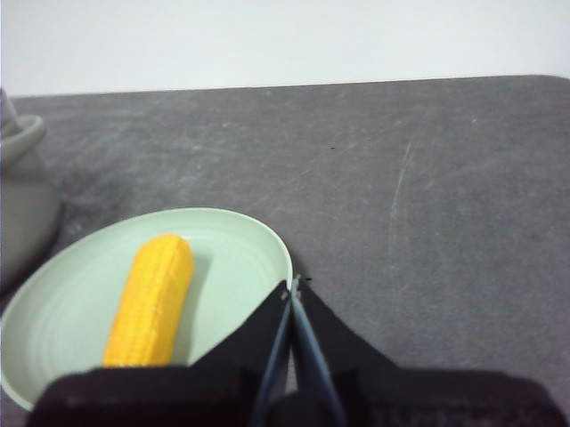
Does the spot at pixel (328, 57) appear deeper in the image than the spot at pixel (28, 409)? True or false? True.
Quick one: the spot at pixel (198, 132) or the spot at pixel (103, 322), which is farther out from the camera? spot at pixel (198, 132)
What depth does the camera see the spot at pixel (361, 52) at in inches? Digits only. 28.0
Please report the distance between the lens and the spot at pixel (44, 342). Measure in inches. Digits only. 10.8
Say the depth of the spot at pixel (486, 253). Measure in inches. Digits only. 12.6
